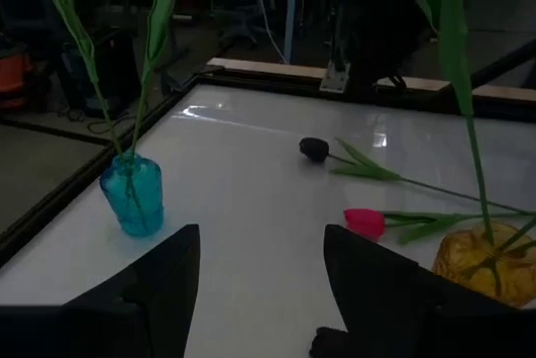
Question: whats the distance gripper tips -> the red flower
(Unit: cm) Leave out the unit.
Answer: 30.9

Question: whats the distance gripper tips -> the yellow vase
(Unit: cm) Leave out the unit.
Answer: 24.5

